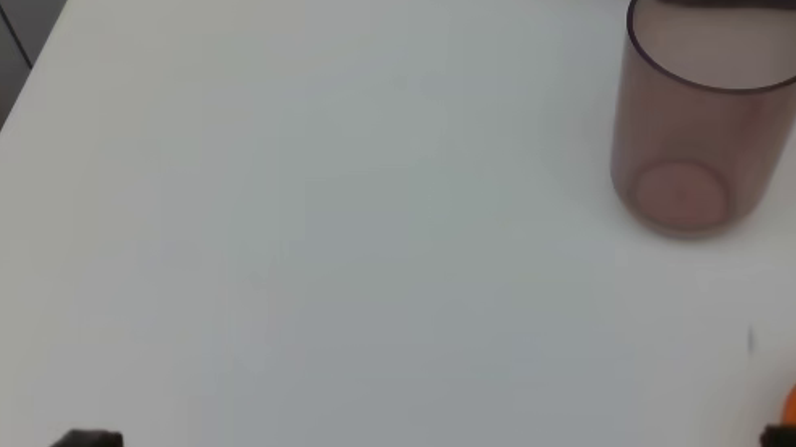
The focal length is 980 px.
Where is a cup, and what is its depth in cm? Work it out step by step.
Location: (725, 44)
Endpoints: (623, 60), (789, 132)
Size in pixels = √((789 − 623)² + (132 − 60)²) = 181 px
Physical size ≈ 6.1 cm
Distance from the camera = focal length × physical size ÷ size in pixels = 980 × 6.1 ÷ 181 = 33.0 cm
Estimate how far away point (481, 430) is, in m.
0.352
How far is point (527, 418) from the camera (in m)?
0.353
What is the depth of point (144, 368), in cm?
36.8
